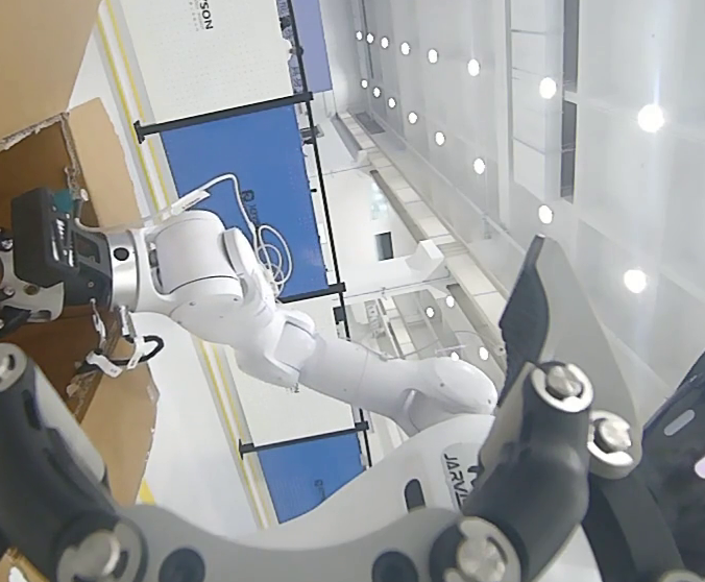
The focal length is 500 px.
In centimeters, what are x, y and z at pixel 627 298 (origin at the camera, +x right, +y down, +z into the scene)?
(320.8, 7.7, 622.9)

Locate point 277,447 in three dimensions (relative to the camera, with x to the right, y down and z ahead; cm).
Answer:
(-60.7, 126.0, 417.3)

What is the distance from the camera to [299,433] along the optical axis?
4.255 meters

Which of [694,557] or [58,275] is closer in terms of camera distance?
[58,275]

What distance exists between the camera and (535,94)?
6.467 metres

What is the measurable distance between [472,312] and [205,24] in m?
5.724

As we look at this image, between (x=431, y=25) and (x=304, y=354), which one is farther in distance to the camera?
(x=431, y=25)

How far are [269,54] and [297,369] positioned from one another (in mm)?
2642

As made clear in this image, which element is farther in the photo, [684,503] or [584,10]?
[584,10]

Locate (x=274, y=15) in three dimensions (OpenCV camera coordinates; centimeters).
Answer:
(-44.2, -160.7, 270.6)

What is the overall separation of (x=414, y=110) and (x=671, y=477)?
8676 millimetres

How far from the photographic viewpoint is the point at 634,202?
5.749 metres

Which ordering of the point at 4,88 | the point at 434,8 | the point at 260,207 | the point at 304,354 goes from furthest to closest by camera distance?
the point at 434,8
the point at 260,207
the point at 304,354
the point at 4,88

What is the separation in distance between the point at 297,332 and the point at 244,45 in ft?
8.634

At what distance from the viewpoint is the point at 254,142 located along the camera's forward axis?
3114mm

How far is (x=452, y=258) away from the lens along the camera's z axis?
26.839 ft

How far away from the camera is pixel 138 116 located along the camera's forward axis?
9.580 ft

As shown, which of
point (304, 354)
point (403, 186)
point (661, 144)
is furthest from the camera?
point (403, 186)

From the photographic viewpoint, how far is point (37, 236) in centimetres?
31.8

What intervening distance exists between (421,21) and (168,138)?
6.256 m

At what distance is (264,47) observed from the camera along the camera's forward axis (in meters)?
2.790

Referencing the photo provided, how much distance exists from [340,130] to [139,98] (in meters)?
5.636

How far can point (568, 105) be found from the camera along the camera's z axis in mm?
6252
